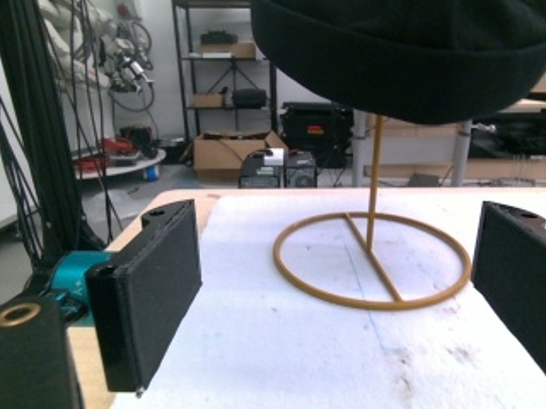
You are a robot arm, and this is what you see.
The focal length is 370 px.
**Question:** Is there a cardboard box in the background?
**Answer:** Yes, there is.

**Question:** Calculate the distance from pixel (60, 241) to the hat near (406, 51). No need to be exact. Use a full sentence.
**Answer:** The estimated distance from the hat near (406, 51) to pixel (60, 241) is 4 feet.

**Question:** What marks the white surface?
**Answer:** It has thin blue lines and some dark smudges.

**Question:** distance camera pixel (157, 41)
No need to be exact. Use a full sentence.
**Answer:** The range from the camera to pixel (157, 41) is 10 feet.

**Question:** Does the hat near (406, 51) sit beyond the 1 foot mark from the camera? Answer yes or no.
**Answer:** No

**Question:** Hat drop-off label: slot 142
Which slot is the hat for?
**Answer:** The hat is for slot 142.

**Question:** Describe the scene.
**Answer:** A black hat sits on a thin gold-brown stand with a ring-shaped base, on a white-covered table between two dark gripper fingers. Behind it is a cluttered workspace with metal shelves, a cardboard box and various equipment. Black cables and a teal part are on the left.

